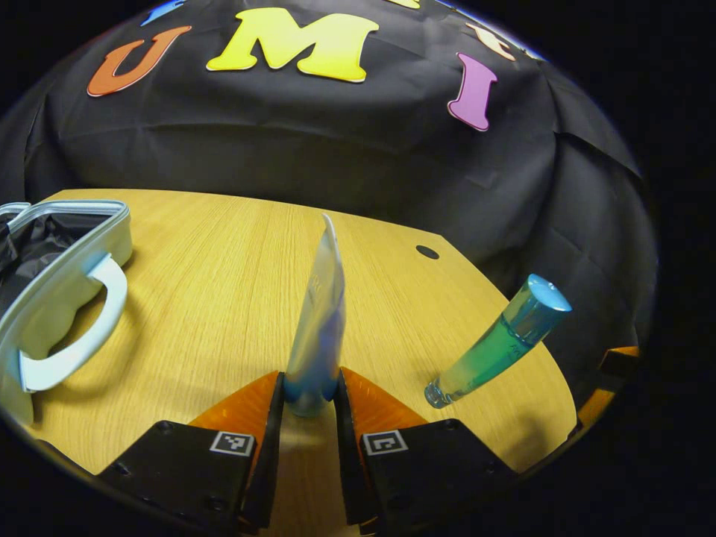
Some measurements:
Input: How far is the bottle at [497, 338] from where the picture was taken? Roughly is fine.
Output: 124 mm
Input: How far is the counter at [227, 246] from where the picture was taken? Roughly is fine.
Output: 277 mm
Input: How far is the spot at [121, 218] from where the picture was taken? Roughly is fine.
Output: 140 mm
